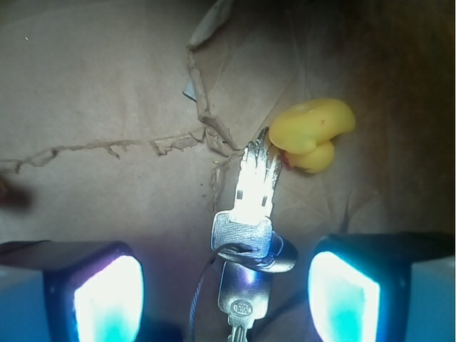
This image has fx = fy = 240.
The width of the yellow rubber duck at (303, 130) is 2.5cm.
In this image, the depth of the yellow rubber duck at (303, 130) is roughly 8.8cm.
